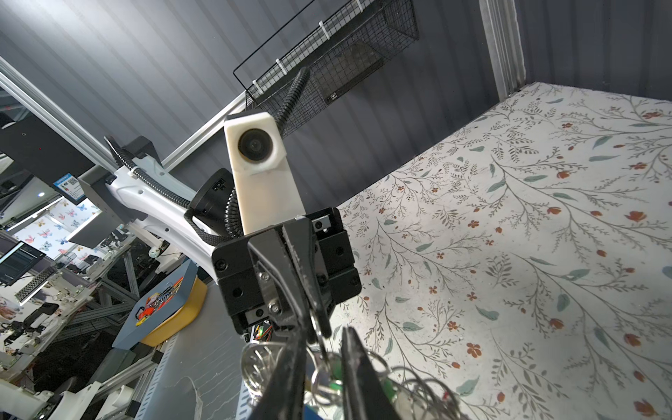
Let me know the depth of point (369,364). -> 7.3 cm
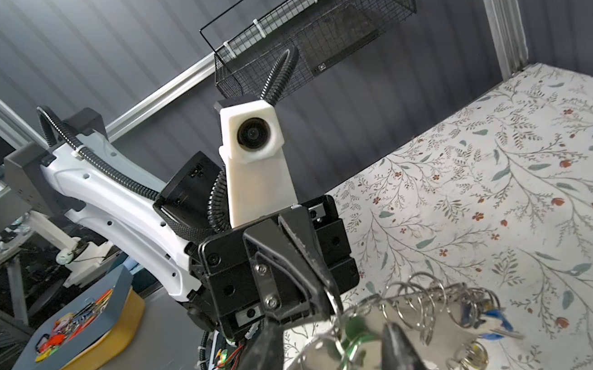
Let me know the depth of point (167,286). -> 49.1 cm
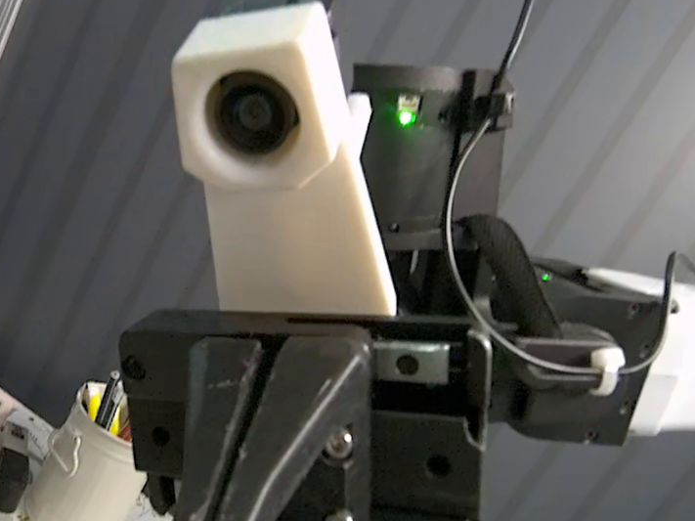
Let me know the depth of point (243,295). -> 19.8 cm
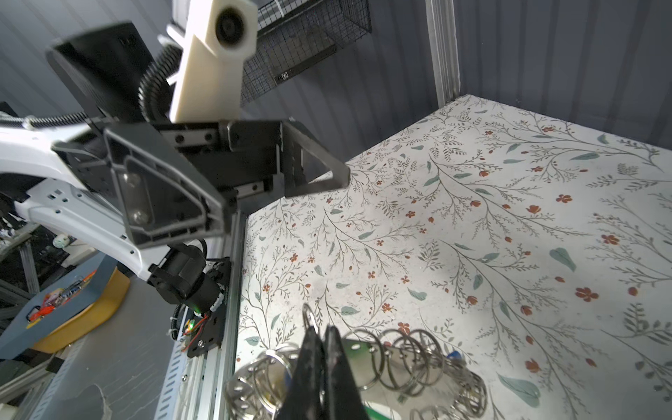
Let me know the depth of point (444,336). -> 28.9 cm
